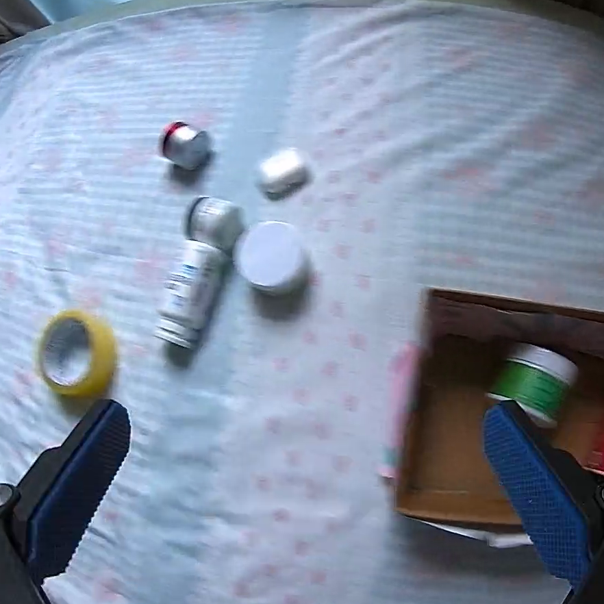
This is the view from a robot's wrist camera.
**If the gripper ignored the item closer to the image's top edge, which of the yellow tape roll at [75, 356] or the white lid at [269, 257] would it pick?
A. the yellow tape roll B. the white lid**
A

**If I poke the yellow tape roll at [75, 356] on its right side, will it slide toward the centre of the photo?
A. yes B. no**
B

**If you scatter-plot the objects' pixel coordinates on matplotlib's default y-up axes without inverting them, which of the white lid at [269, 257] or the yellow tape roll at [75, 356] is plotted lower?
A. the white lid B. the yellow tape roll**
A

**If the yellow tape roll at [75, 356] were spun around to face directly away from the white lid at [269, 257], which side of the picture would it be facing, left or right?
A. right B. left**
B

